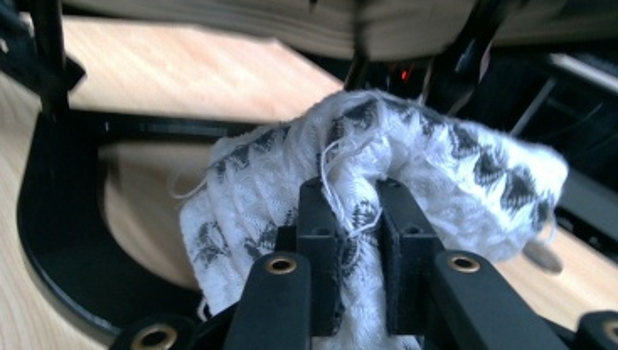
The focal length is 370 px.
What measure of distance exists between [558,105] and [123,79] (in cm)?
169.4

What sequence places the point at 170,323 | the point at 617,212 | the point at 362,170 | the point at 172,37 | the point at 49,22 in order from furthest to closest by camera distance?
the point at 617,212
the point at 172,37
the point at 49,22
the point at 362,170
the point at 170,323

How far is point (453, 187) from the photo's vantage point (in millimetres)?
110

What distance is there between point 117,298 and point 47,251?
46 mm

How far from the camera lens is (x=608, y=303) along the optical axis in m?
0.322

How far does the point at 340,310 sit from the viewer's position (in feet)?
0.262

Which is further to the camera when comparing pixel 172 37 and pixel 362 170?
pixel 172 37

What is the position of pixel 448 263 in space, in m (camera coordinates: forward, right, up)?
(0.068, 0.026, -0.017)

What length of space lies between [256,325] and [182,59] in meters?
0.463

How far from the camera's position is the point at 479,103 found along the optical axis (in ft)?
6.324

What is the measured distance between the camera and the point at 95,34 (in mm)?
442

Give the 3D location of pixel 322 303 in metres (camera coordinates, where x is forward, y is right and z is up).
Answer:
(0.074, 0.003, -0.026)

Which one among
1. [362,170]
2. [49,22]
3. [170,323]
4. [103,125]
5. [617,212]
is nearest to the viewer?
[170,323]

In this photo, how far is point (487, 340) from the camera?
50 mm

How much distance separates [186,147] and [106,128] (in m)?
0.061

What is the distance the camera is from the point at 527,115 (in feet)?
5.204

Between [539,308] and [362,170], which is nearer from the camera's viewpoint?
[362,170]

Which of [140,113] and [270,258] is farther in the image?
[140,113]

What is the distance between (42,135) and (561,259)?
463 millimetres

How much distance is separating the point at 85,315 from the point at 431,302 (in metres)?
0.168

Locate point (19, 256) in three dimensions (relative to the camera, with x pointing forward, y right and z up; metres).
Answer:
(0.196, -0.152, -0.043)

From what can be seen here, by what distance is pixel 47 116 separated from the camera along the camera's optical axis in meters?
0.268

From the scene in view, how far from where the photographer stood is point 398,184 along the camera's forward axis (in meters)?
0.096
